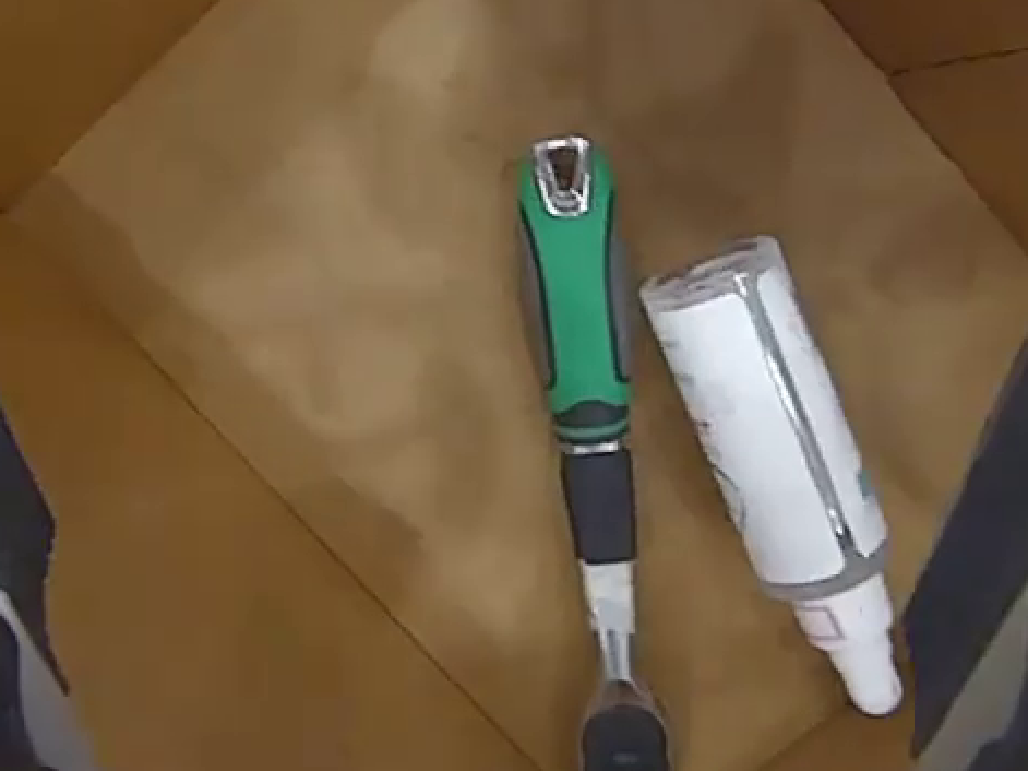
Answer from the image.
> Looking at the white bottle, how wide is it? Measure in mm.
Something like 37 millimetres.
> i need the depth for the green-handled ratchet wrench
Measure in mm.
Somewhere near 290 millimetres.
